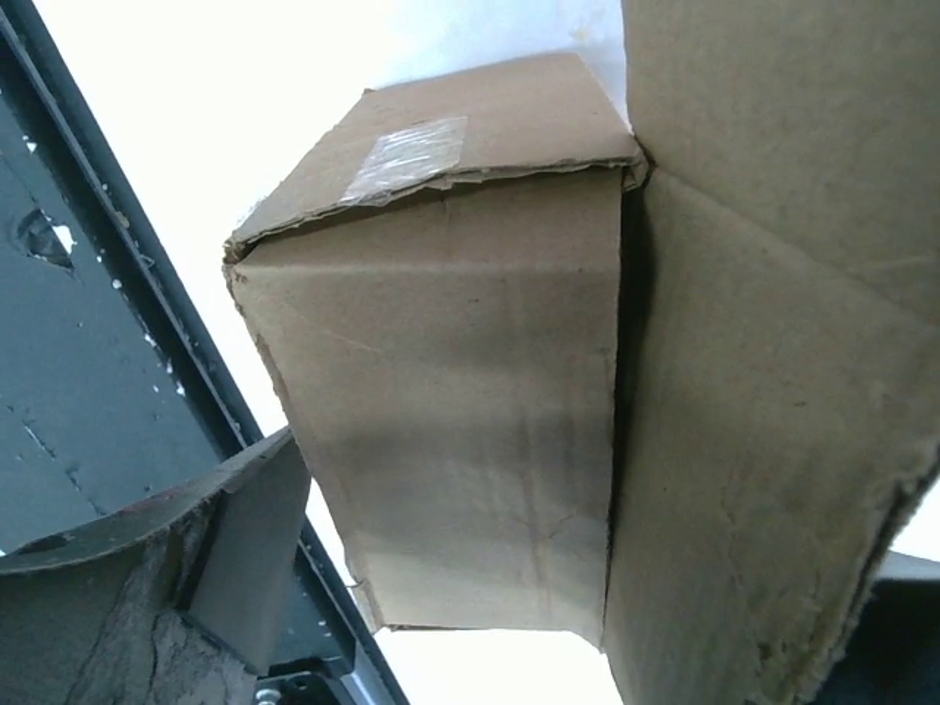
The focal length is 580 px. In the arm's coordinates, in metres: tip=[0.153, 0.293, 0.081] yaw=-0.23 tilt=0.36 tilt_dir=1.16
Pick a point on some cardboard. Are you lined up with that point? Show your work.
Cardboard: pixel (426, 278)
Where the gripper would land: (455, 435)
Gap right in the picture ≈ -0.007 m
Gap up in the picture ≈ 0.060 m
Picture right, in the arm's axes = (cos(yaw), sin(yaw)) = (cos(-0.23), sin(-0.23)) = (0.974, -0.228)
Picture up, in the arm's axes = (-sin(yaw), cos(yaw)) = (0.228, 0.974)
Move = gap right * picture right + gap up * picture up = -0.007 * (0.974, -0.228) + 0.060 * (0.228, 0.974) = (0.007, 0.060) m
New position = tip + move = (0.153, 0.293) + (0.007, 0.060) = (0.160, 0.353) m
Length of the move = sqrt(0.007^2 + 0.060^2) = 0.060 m
Lined up (within 0.02 m)? 0.060 >= 0.02, so no
